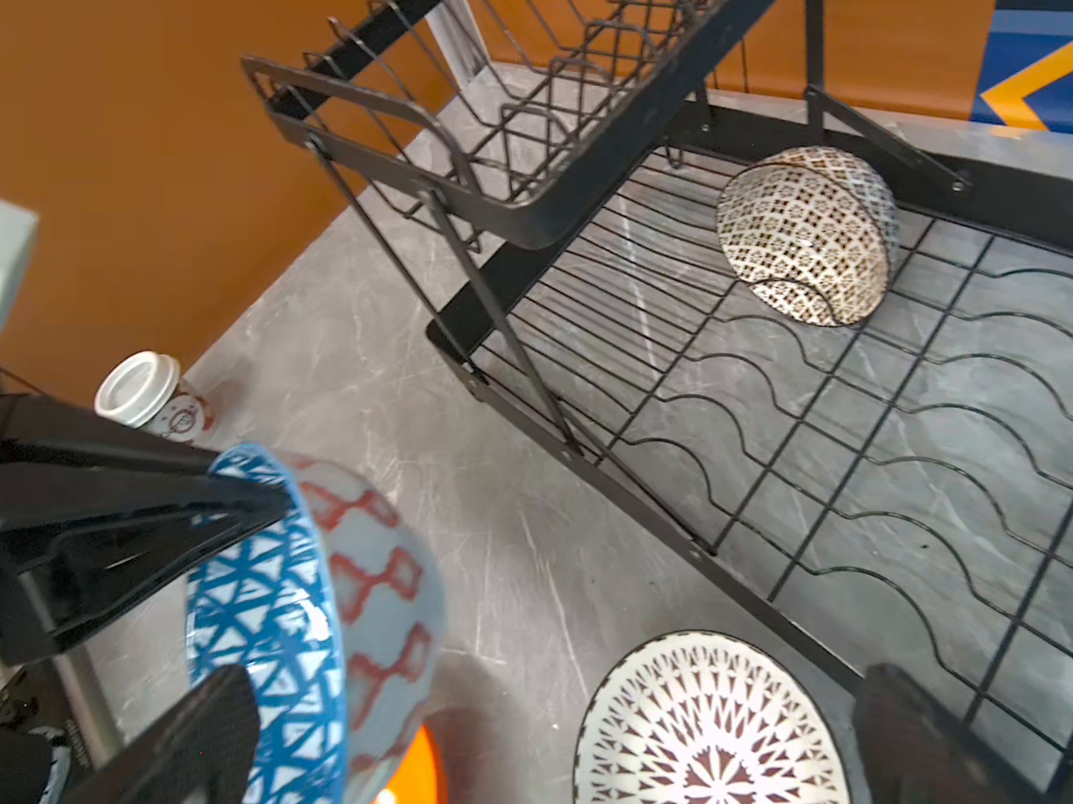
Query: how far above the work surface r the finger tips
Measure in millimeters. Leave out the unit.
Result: 260
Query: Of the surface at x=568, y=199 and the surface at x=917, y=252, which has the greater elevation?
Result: surface at x=568, y=199
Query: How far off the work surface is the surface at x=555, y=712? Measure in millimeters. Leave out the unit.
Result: 0
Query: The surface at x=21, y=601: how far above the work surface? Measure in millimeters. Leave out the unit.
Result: 242
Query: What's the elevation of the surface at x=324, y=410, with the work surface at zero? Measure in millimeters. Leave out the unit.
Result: 0
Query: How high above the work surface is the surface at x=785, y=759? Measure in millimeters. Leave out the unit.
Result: 22
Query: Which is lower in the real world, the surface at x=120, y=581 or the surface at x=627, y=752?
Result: surface at x=627, y=752
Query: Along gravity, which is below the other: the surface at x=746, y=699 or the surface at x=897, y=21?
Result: surface at x=746, y=699
